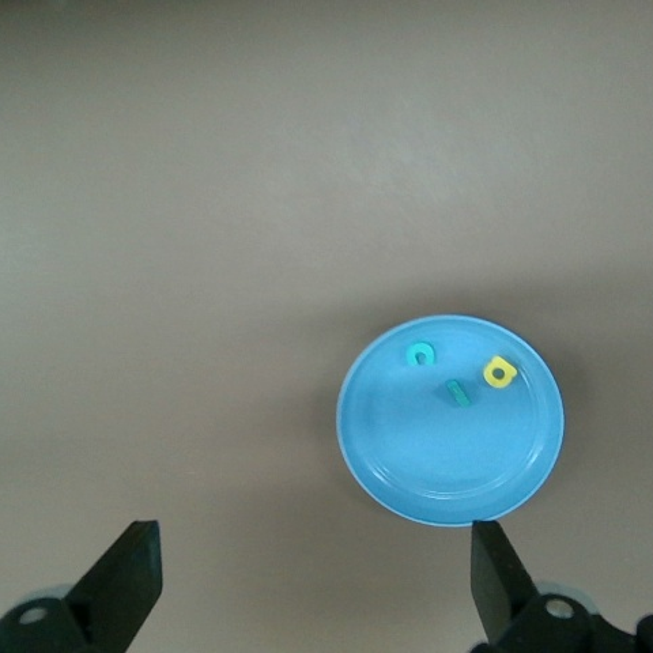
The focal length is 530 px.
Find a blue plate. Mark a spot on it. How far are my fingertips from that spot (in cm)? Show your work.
Where the fingertips would meet: at (318, 531), depth ≈ 16.4 cm
Blue plate: at (450, 414), depth ≈ 47.8 cm
Forward = object depth - fingertip depth = 47.8 - 16.4 = 31.4 cm
Right of the fingertips ≈ 10.1 cm
Down from the fingertips ≈ 1.2 cm
Distance = √(forward² + right² + down²) = √(31.4² + 10.1² + 1.2²) = 33.0 cm
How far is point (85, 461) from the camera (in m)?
0.543
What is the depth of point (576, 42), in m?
0.411
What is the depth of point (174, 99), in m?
0.459
